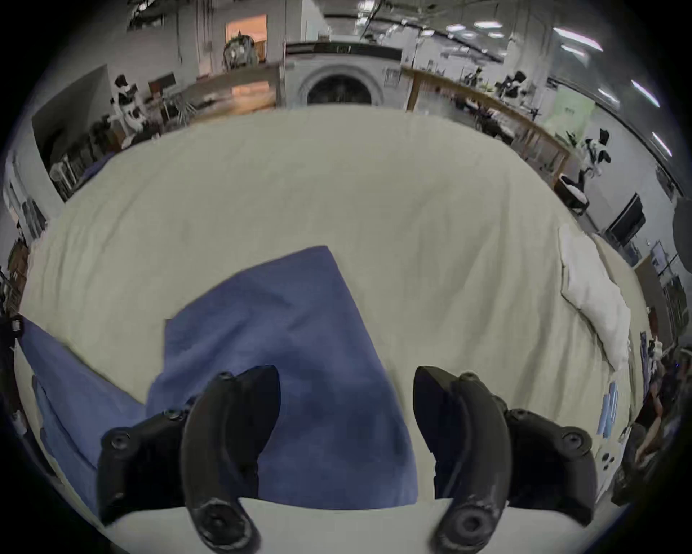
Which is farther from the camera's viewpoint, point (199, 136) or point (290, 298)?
point (199, 136)

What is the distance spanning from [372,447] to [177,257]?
0.25m

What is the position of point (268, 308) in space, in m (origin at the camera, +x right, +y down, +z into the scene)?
(-0.060, 0.025, 0.152)

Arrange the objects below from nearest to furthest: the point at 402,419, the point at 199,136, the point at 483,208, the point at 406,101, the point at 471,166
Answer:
the point at 402,419
the point at 483,208
the point at 471,166
the point at 199,136
the point at 406,101

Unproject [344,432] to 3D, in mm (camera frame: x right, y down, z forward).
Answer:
(-1, 103, 111)

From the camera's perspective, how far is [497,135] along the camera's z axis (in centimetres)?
230.1

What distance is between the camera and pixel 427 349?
0.468 ft

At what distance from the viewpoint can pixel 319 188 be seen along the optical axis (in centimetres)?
22.8

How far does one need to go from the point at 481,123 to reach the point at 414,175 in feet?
13.38

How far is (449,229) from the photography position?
0.21m

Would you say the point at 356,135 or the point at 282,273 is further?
the point at 356,135

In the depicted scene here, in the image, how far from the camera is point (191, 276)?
160mm

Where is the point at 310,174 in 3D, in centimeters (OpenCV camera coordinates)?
(-4.6, -13.4, 24.3)

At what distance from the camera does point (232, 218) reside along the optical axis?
0.20 metres

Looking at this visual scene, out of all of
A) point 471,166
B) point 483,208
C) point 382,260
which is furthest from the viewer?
point 471,166

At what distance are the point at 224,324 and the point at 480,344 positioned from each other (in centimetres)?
21.3

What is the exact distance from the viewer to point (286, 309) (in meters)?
0.15

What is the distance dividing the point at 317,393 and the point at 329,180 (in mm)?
228

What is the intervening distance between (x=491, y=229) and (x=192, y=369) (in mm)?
351

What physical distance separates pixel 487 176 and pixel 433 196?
18.8 centimetres

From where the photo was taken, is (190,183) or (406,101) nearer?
(190,183)

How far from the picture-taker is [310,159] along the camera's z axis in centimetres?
26.4

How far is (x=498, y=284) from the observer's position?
175mm
